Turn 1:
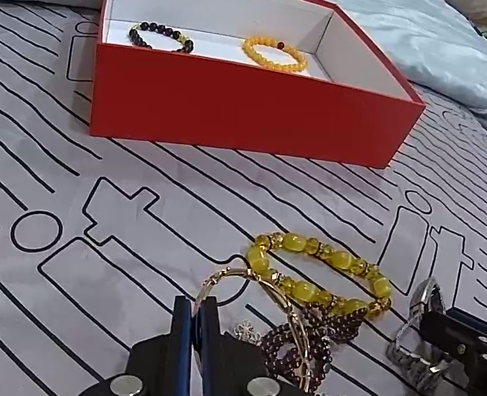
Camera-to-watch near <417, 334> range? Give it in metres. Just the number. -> 0.215
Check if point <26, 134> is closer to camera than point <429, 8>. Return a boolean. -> True
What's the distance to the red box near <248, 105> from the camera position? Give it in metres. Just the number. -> 0.241
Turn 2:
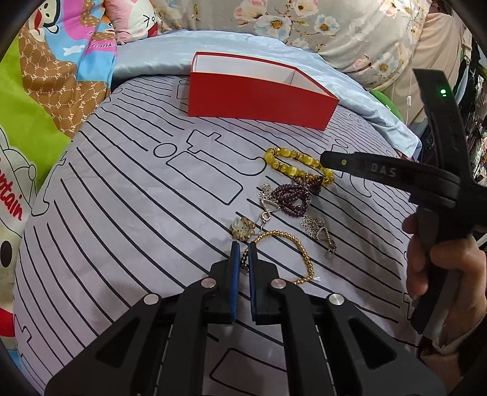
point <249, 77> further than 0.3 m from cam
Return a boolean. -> False
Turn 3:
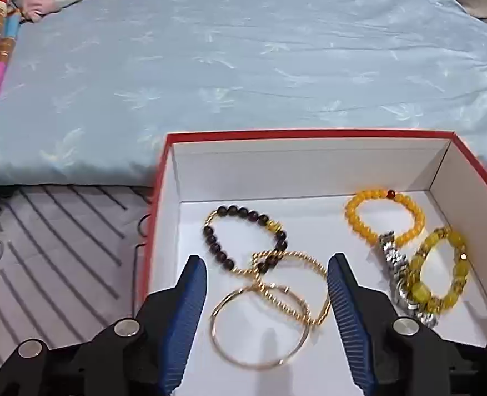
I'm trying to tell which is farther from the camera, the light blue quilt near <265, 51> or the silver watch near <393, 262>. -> light blue quilt
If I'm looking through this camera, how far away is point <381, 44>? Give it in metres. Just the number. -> 0.465
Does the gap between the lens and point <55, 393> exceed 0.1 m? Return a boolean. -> False
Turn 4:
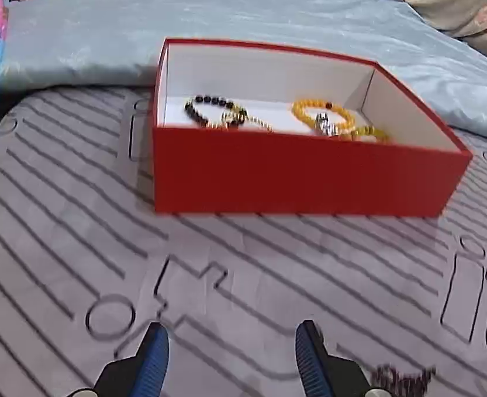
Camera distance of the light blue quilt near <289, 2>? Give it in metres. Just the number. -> 0.755
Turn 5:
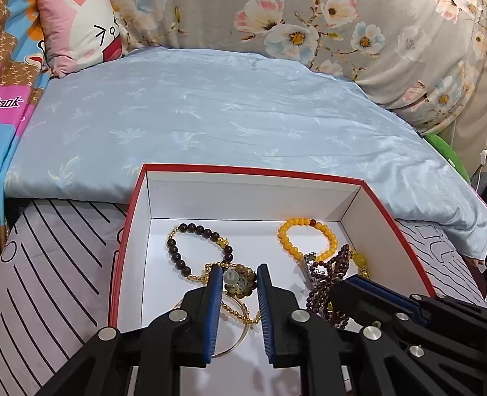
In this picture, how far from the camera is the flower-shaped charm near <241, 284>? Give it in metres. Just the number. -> 0.125
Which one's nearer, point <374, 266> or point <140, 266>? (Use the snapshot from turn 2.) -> point <140, 266>
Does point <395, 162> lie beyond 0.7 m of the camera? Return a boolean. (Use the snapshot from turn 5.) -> False
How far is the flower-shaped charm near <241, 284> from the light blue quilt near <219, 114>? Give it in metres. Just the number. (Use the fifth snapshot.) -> 0.301
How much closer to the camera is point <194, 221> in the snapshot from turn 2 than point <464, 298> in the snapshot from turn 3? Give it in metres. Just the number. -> 0.059
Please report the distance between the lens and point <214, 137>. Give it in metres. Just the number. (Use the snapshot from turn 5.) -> 0.300
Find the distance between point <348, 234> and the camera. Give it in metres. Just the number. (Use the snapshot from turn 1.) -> 0.249
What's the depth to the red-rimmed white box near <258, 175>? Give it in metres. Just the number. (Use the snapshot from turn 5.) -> 0.212
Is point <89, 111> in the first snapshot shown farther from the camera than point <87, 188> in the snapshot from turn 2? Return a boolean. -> True
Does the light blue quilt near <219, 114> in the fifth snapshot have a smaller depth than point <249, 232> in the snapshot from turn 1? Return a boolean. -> False
